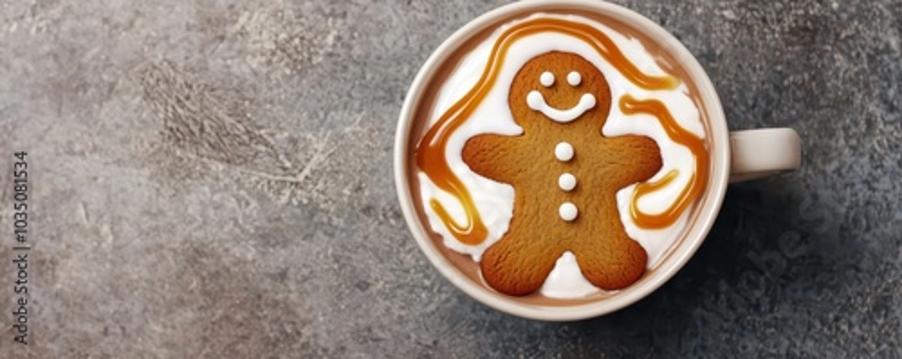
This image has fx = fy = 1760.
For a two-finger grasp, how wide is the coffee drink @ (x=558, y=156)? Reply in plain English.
About 8.8 cm.

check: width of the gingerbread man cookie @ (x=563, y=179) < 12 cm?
Yes

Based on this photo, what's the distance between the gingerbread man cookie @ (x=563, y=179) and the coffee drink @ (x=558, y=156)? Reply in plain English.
Best guess: 0.7 cm.

